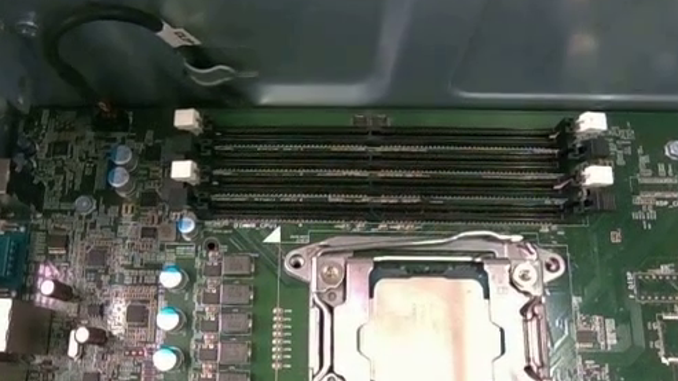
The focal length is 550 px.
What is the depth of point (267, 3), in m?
0.16
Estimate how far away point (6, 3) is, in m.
0.15
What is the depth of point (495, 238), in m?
0.20
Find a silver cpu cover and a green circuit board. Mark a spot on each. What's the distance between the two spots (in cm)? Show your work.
Silver cpu cover: at (429, 336), depth ≈ 18.8 cm
Green circuit board: at (647, 312), depth ≈ 19.6 cm
Difference in the image plane ≈ 8.2 cm
Depth difference = 19.6 - 18.8 = 0.8 cm
Total distance = √(difference in the image plane² + depth difference²) = √(8.2² + 0.8²) = 8.2 cm
